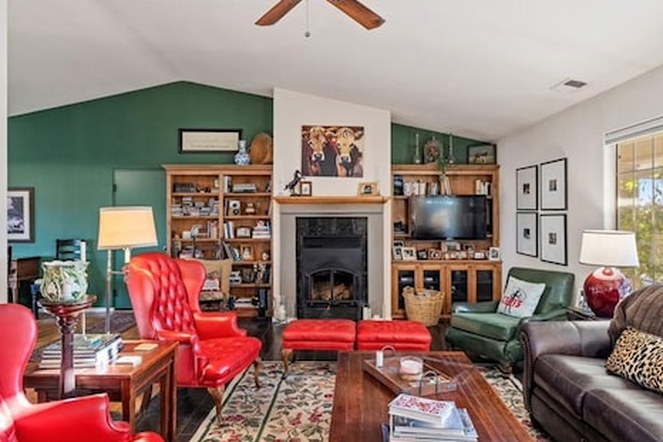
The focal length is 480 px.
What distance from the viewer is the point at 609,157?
4.01m

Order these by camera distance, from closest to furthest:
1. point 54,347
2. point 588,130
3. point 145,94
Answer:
point 54,347, point 588,130, point 145,94

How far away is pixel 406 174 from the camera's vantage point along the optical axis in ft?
21.2

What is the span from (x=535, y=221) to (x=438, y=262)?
1.38 m

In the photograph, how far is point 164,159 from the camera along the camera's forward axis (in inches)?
264

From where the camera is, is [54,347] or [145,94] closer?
[54,347]

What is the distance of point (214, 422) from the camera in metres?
3.11

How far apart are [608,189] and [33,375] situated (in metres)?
4.25

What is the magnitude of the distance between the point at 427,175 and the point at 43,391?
5212 mm

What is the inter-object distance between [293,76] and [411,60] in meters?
1.70

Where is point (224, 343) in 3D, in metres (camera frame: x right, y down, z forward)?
(-0.81, 0.92, 3.61)

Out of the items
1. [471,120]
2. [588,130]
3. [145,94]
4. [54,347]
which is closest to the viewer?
[54,347]

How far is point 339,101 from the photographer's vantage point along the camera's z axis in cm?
609

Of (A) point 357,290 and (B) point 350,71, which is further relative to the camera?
(A) point 357,290

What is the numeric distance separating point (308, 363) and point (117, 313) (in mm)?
3514

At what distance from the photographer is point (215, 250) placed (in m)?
6.60

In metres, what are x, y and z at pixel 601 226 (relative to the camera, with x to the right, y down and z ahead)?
(2.32, 0.05, 4.10)

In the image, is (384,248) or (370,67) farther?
(384,248)

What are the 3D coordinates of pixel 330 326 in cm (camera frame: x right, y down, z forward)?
(-1, 91, 412)

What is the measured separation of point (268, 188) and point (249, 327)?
1.89m

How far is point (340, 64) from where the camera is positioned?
467 centimetres

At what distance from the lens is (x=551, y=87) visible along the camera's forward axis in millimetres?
4081

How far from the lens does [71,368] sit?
86.0 inches
